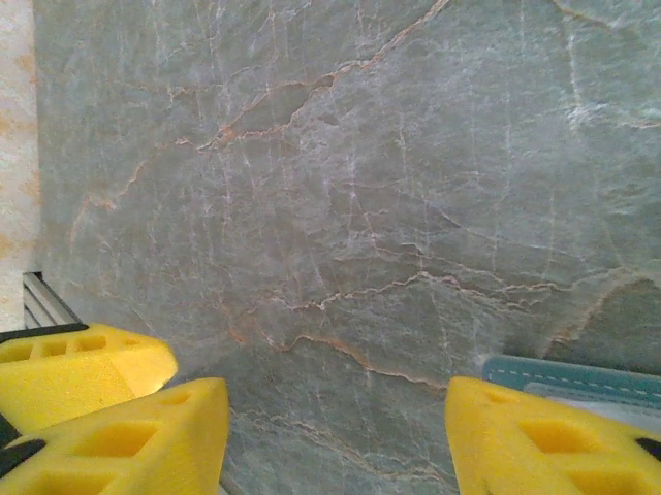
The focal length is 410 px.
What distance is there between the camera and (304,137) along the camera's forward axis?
162 mm

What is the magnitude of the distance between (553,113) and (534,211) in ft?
0.084

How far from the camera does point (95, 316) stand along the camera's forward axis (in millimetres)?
345

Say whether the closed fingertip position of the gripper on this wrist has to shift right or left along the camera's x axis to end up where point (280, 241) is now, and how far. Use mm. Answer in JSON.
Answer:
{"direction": "left", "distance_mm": 24}

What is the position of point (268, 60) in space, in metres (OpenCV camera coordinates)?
(-0.029, -0.079, 0.172)

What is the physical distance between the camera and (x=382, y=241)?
0.142m

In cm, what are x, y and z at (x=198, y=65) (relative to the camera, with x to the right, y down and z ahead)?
(-7.0, -9.2, 20.7)

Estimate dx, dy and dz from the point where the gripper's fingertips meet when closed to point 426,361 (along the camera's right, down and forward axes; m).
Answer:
(0.030, 0.004, 0.041)

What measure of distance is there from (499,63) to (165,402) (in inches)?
4.61

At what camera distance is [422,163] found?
12.9cm

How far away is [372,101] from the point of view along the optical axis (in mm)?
139

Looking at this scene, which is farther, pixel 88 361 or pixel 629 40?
pixel 88 361

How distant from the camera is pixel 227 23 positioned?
0.188m

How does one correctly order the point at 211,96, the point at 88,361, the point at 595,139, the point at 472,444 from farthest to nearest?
the point at 211,96
the point at 88,361
the point at 595,139
the point at 472,444

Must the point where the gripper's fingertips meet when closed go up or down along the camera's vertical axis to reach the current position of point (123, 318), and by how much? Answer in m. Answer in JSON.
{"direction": "down", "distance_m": 0.021}

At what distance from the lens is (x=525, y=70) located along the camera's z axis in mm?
106

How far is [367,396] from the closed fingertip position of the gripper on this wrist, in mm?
65

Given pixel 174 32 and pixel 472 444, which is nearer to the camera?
pixel 472 444

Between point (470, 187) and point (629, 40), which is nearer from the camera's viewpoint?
point (629, 40)

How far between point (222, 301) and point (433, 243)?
4.99 inches

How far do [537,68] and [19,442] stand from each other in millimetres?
136

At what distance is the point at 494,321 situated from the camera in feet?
0.388

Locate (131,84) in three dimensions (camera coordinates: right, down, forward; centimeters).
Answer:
(-13.2, -10.4, 25.9)

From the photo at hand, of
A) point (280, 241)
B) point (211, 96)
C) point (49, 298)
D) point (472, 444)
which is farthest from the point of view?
point (49, 298)

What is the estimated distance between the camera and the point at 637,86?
0.091 metres

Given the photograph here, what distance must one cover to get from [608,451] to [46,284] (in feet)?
1.712

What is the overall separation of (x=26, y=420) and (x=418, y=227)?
15.1 cm
